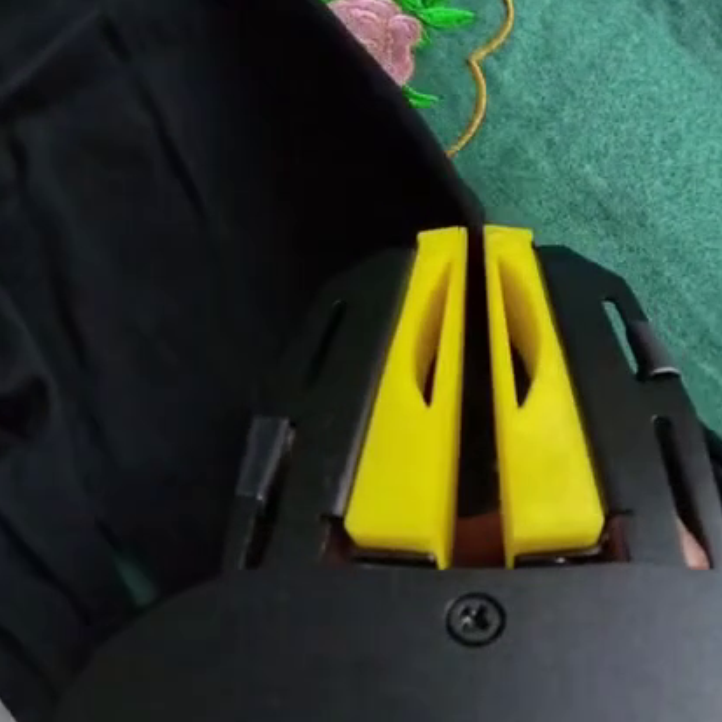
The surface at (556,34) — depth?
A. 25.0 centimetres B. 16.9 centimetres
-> A
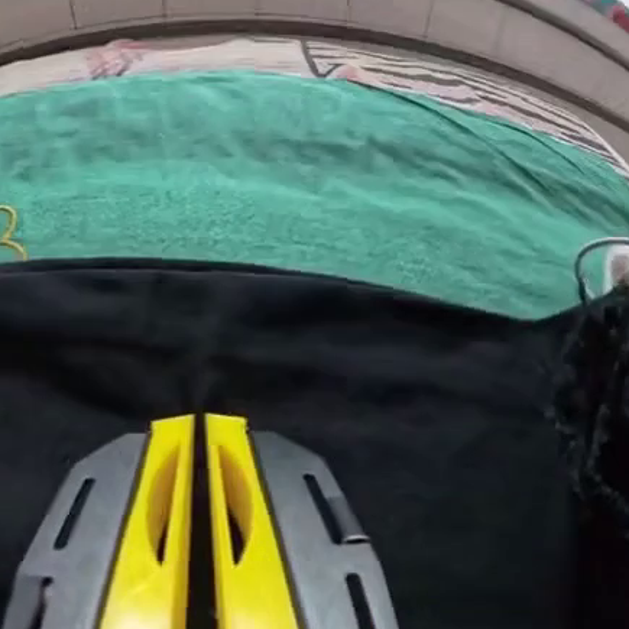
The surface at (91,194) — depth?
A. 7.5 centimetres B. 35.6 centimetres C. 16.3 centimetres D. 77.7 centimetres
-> B
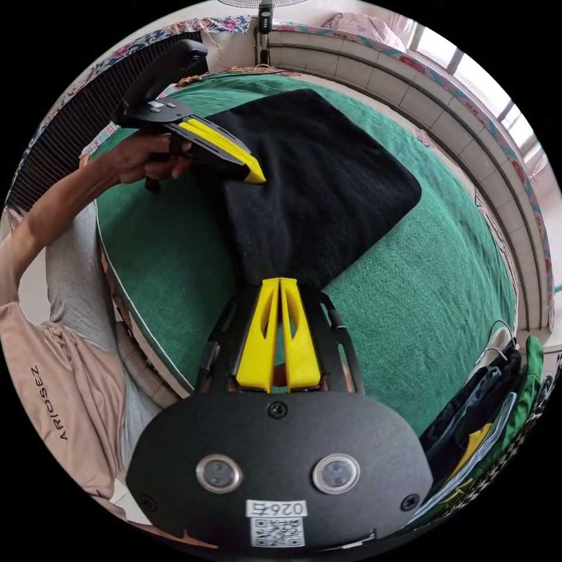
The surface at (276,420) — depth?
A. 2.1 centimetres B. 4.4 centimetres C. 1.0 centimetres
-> B
